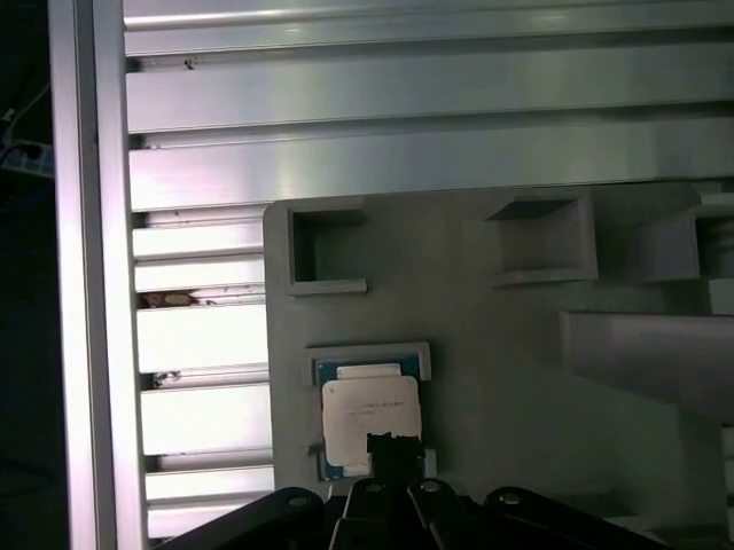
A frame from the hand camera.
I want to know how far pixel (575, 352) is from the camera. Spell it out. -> twenty-one centimetres
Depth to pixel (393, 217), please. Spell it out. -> twenty-two centimetres
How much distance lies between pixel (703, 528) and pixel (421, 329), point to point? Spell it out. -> seventeen centimetres
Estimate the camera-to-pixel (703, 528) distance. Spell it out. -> twenty-two centimetres
